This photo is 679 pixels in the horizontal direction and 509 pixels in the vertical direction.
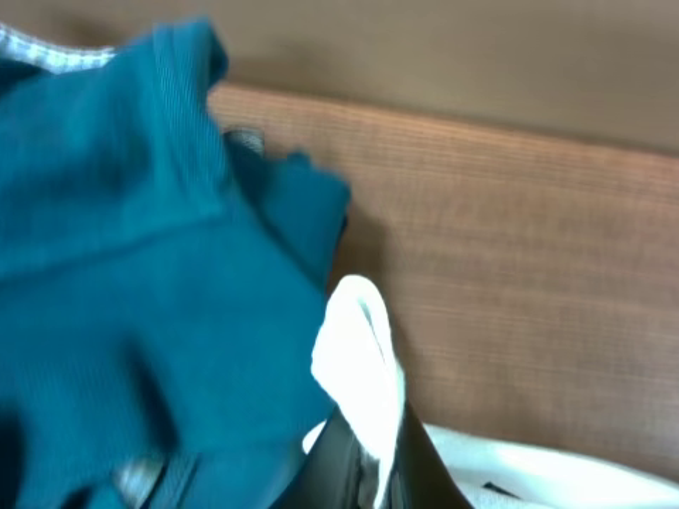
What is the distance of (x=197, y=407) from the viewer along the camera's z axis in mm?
147

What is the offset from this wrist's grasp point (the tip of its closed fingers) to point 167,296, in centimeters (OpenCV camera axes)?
(-6.2, -2.0, 5.8)

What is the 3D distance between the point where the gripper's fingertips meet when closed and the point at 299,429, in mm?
57

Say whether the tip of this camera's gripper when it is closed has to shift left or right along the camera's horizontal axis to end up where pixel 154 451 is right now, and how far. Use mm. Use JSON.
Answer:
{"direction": "left", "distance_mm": 62}

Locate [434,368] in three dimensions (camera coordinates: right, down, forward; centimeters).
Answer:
(4.9, 5.8, 22.9)

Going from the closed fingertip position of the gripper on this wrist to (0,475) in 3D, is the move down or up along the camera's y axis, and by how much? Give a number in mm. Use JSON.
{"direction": "down", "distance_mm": 27}

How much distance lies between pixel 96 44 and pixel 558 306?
308 mm

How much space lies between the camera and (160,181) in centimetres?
15.6

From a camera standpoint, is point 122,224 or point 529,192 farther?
point 529,192

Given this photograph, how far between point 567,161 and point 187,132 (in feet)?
0.707

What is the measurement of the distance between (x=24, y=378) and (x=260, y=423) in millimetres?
70

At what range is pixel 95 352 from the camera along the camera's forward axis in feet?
0.485

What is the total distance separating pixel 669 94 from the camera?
219 mm

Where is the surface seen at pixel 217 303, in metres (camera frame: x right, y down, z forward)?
(-0.039, 0.016, 0.152)

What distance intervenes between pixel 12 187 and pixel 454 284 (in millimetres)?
191

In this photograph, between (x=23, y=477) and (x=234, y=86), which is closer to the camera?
(x=23, y=477)

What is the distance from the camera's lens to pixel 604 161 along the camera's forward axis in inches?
10.30

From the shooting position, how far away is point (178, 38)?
163 mm

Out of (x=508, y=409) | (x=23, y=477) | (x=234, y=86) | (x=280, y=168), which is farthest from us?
(x=234, y=86)

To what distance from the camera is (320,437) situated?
0.245 feet

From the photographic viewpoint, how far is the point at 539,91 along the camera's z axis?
0.239m

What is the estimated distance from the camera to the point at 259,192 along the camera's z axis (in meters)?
0.174

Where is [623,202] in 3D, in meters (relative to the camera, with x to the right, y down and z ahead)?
(0.165, -0.030, 0.253)

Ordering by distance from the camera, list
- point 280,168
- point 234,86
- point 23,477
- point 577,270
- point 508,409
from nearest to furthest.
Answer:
point 23,477 < point 280,168 < point 508,409 < point 577,270 < point 234,86

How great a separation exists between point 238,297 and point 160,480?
0.058 meters

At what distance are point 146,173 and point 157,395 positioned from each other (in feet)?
0.235
